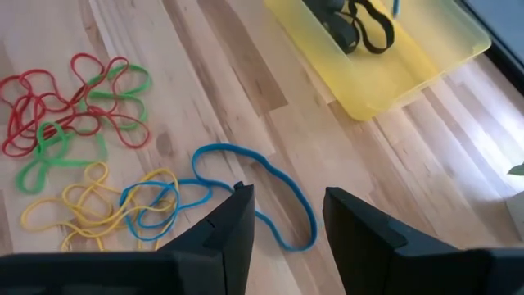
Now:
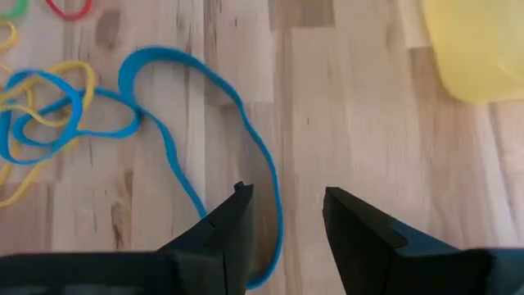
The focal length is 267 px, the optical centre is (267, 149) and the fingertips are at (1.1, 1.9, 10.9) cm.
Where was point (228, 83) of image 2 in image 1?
[251, 150]
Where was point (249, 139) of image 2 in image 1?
[273, 176]
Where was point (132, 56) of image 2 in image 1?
[193, 155]
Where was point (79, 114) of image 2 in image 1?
[177, 196]
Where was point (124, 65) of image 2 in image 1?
[193, 159]
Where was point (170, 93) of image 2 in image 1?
[218, 167]
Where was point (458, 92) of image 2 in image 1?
[357, 117]
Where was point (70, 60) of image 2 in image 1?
[150, 170]
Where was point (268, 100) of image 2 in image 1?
[273, 152]
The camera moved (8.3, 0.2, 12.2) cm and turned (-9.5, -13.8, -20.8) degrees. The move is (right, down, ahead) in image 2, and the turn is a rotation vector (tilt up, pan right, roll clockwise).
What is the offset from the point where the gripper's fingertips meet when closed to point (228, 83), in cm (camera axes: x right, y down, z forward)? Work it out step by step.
Same point in image 1: (251, 150)
Lens distortion: small
Corrected for the turn = (251, 150) rotated by (9.5, 13.8, 20.8) degrees = (324, 112)
Disparity in x = 324 − 228 = 96 px
Pixels from centre = 324 − 267 = 57 px
Depth = (focal length × move right − pixels from centre × move ahead) / disparity = (267 × 8.3 − 57 × 12.2) / 96 = (2216.1 − 695.4) / 96 = 1520.7 / 96 = 15.8 cm
Right of the camera = (x − centre x) × depth / focal length = (228 − 267) × 15.8 / 267 = -2.3 cm
Down from the camera = (y − centre y) × depth / focal length = (83 − 149) × 15.8 / 267 = -3.9 cm
From the fingertips = (right, down, depth) − fingertips = (-2.3, -3.9, 15.8) − (1.1, 1.9, 10.9) = (-3.4, -5.8, 4.9) cm
Would the fingertips close on that exact spot? no
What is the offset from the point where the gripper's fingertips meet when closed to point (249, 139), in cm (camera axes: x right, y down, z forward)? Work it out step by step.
Same point in image 1: (273, 176)
Lens distortion: small
Corrected for the turn = (273, 176) rotated by (9.5, 13.8, 20.8) degrees = (335, 145)
Disparity in x = 335 − 249 = 86 px
Pixels from centre = 335 − 267 = 68 px
Depth = (focal length × move right − pixels from centre × move ahead) / disparity = (267 × 8.3 − 68 × 12.2) / 86 = (2216.1 − 829.6) / 86 = 1386.5 / 86 = 16.1 cm
Right of the camera = (x − centre x) × depth / focal length = (249 − 267) × 16.1 / 267 = -1.1 cm
Down from the camera = (y − centre y) × depth / focal length = (139 − 149) × 16.1 / 267 = -0.6 cm
From the fingertips = (right, down, depth) − fingertips = (-1.1, -0.6, 16.1) − (1.1, 1.9, 10.9) = (-2.2, -2.5, 5.2) cm
Would the fingertips close on that exact spot? no
